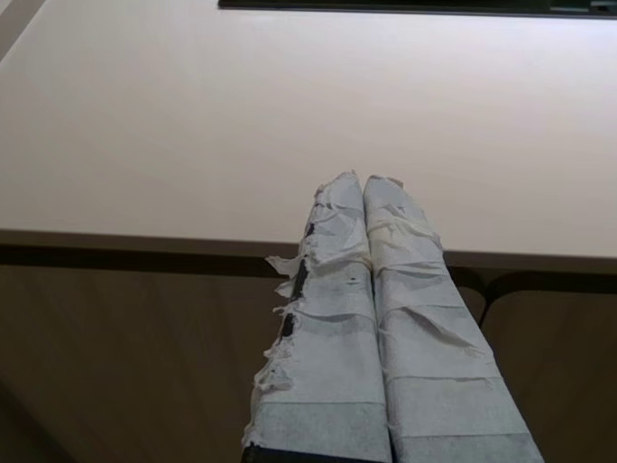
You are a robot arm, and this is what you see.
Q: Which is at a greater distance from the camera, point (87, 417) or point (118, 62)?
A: That's point (87, 417).
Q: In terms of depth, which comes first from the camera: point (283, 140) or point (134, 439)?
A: Point (283, 140) is the nearer one.
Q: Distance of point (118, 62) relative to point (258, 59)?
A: About 11.2 cm.
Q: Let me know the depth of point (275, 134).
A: 41.1 cm or so.
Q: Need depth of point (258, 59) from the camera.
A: The camera is 47.0 cm from point (258, 59).
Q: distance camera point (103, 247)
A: Maybe 35.9 cm.
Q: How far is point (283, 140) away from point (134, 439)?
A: About 37.2 cm, straight-line.
